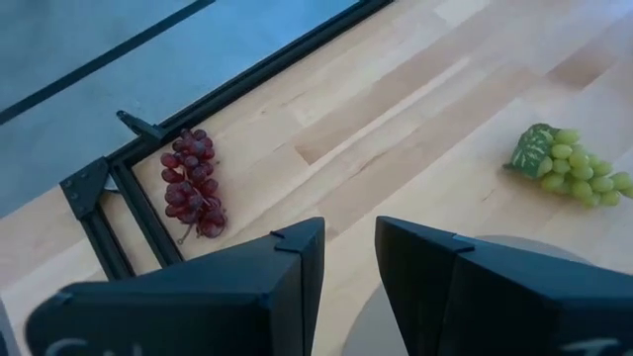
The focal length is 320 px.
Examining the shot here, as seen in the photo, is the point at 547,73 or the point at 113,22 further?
the point at 113,22

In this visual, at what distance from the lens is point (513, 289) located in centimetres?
4.5

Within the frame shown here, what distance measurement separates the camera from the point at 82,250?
384 mm

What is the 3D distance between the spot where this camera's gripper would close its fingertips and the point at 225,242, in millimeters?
310

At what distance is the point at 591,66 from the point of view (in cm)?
45.8

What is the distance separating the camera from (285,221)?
39.5cm

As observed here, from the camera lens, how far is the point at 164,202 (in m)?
0.405

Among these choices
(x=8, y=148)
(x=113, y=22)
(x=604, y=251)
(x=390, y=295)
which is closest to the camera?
(x=390, y=295)

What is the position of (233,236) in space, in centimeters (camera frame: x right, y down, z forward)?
(-10.4, 6.9, 39.0)

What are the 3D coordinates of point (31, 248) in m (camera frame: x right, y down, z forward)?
(-0.354, 0.084, 0.390)

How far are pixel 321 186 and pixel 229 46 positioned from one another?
4.760 ft

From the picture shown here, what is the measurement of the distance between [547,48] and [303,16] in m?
1.416

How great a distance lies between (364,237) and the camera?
38.3cm

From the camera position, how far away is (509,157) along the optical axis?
0.411 meters

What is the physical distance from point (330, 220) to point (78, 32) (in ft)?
6.714

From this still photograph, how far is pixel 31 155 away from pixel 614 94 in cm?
202.5

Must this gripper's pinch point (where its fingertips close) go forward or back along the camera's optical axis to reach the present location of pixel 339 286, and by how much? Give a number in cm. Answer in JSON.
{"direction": "forward", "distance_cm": 25.4}

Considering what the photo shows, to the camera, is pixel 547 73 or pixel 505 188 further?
pixel 547 73

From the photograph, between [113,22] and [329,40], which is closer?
[329,40]

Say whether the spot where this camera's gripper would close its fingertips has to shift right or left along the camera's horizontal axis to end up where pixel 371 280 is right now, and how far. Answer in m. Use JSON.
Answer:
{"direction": "right", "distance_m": 0.050}

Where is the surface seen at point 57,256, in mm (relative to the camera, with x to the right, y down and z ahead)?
(-316, 92, 383)

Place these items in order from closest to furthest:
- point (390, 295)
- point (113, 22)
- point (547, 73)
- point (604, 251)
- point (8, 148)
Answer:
point (390, 295) < point (604, 251) < point (547, 73) < point (8, 148) < point (113, 22)

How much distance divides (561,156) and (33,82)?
2178 mm

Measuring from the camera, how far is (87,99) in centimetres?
155.1

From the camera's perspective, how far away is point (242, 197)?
40.8cm

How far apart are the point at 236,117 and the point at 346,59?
0.606ft

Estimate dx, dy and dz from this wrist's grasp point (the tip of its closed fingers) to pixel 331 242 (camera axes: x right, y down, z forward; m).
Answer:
(0.005, 0.055, 0.273)
